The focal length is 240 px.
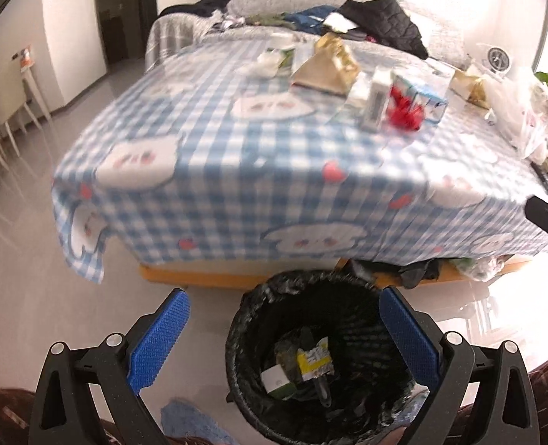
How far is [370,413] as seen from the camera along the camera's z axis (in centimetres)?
23.7

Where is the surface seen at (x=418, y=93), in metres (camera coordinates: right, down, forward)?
(0.201, -0.185, 0.252)

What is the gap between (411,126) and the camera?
24.0 cm

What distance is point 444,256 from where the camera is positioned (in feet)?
1.051

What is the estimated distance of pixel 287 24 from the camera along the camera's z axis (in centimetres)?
98.2

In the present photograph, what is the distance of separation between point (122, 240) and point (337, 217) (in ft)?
0.882

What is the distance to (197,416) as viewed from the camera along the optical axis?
0.374 metres

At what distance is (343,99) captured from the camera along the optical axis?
0.289 meters

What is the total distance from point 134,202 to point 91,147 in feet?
0.355

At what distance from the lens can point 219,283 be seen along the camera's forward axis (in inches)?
17.31

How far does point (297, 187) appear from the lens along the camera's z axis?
0.204 m

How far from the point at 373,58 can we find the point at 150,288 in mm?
911

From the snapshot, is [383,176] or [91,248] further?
[91,248]

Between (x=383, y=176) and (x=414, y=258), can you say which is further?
(x=414, y=258)

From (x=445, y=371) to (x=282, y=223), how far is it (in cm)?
21.0

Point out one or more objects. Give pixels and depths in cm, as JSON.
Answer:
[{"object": "yellow-and-white wrapper", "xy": [314, 359], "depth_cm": 42.1}, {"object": "small white-and-green box", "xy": [276, 380], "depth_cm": 37.4}, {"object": "black-bagged trash bin", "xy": [243, 362], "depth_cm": 29.6}]

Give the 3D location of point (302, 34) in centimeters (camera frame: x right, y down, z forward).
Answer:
(12.8, -93.4, 89.6)

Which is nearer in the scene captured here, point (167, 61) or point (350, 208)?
point (350, 208)
